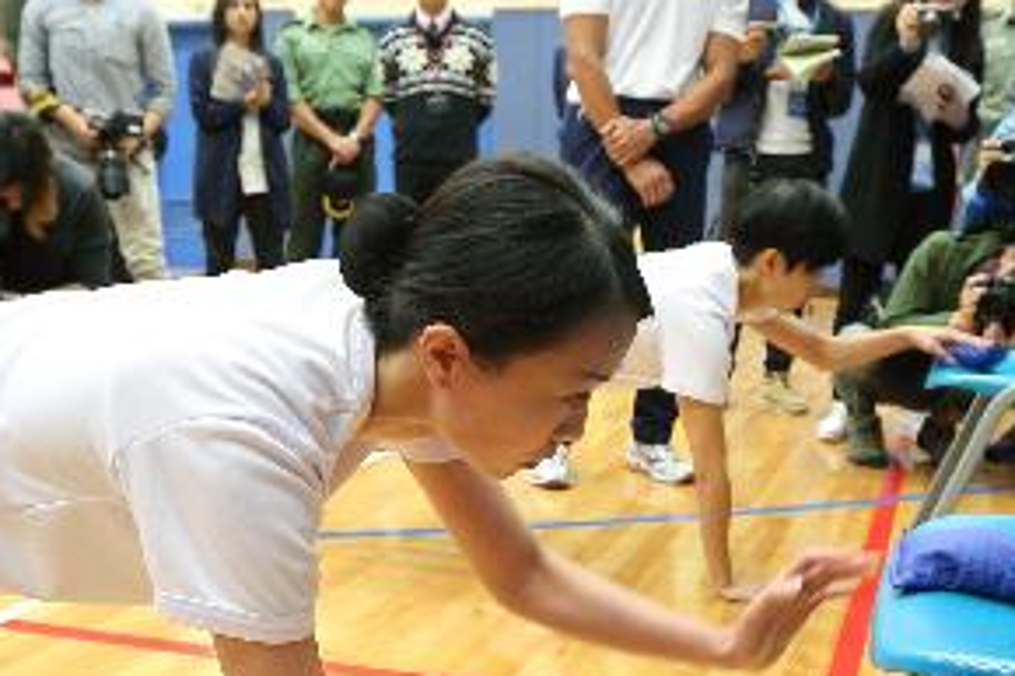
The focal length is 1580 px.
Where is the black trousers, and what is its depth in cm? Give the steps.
Position in the image: (645, 218)
Edges: (635, 99), (666, 439)
Size in the image = √((666 - 635)² + (439 - 99)²) = 341 px
Actual size ≈ 81.6 cm
Distance = focal length × actual size / size in the image = 1580 × 81.6 / 341 = 378.1 cm
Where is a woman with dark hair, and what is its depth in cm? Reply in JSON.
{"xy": [103, 516], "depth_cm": 151.5}
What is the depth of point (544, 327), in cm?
136.6
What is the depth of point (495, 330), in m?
1.372
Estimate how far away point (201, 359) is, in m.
1.379
